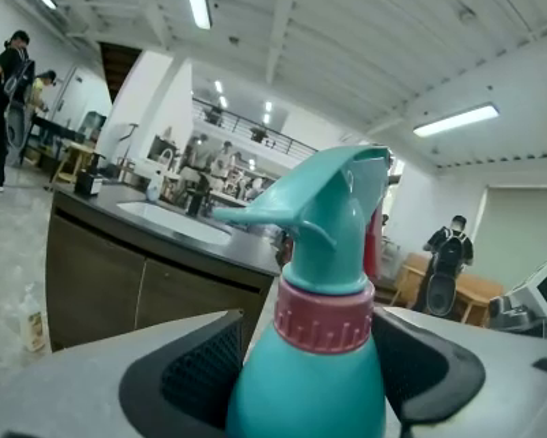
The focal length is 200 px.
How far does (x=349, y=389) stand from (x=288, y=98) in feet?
11.755

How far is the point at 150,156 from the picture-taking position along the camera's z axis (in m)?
3.123

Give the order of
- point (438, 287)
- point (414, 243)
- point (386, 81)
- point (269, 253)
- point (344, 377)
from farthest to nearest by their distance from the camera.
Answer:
point (414, 243) > point (386, 81) > point (438, 287) > point (269, 253) > point (344, 377)

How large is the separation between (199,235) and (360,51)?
248.5cm

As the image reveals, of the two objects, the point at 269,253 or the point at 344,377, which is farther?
the point at 269,253

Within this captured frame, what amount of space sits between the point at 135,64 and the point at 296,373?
4.602 m

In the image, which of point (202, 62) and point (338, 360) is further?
point (202, 62)

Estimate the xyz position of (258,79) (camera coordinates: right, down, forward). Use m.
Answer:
(-0.285, -2.224, 2.922)

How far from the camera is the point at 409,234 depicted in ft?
12.562

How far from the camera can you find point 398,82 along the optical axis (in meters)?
1.935

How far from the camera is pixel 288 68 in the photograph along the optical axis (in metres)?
2.639

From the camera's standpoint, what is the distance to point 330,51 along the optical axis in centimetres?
195.2

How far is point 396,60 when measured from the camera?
163.6 centimetres

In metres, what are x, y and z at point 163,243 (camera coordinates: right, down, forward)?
(-0.314, 0.071, 0.560)

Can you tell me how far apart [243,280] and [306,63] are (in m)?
2.948

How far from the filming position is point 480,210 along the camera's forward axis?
99.44 inches

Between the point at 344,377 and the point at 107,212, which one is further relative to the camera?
the point at 107,212

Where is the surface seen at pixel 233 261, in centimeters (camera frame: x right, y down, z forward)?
(-11.5, 12.3, 59.5)

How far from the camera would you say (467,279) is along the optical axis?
2250mm

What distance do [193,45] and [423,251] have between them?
5.588 m

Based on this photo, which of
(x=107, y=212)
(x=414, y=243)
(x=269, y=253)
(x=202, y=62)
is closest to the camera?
(x=107, y=212)

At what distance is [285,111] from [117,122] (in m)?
3.282

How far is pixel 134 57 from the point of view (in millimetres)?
3030
